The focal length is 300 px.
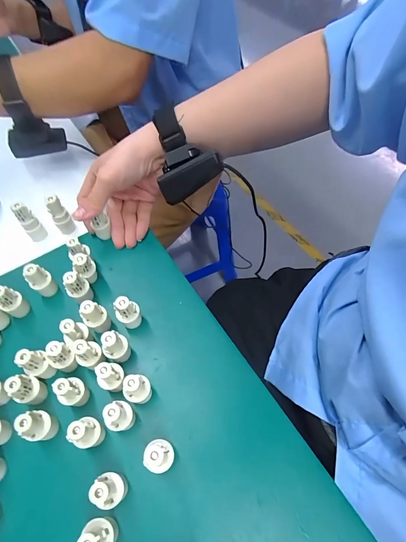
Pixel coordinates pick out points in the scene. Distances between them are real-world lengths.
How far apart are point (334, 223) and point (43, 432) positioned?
1.093 m

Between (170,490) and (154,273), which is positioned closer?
(170,490)

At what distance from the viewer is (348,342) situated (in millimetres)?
313

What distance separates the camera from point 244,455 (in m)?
0.245

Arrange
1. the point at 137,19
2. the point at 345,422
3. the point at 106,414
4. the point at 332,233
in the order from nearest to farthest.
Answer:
the point at 106,414
the point at 345,422
the point at 137,19
the point at 332,233

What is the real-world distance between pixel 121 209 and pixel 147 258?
7.4cm

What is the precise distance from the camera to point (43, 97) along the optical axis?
36.7cm

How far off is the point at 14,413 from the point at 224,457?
0.654 ft

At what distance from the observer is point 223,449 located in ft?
0.816

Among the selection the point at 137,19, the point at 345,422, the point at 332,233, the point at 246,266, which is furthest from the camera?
the point at 332,233

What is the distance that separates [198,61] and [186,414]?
0.546m

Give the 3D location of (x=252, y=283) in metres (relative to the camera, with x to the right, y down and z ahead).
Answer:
(0.084, 0.027, 0.518)

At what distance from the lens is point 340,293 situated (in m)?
0.366

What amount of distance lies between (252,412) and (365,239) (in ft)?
3.154

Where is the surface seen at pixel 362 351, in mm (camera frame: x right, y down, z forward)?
(160, 85, 299)

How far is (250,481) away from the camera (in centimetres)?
23.2

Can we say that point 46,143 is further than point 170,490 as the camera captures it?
Yes

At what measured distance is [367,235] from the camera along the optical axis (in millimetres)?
1044

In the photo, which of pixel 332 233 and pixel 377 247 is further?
pixel 332 233

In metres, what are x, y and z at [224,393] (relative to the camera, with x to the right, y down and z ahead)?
(0.021, 0.121, 0.277)

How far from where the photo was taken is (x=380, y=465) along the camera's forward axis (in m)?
0.272

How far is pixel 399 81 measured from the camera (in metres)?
0.234

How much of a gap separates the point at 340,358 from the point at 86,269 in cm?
28.8
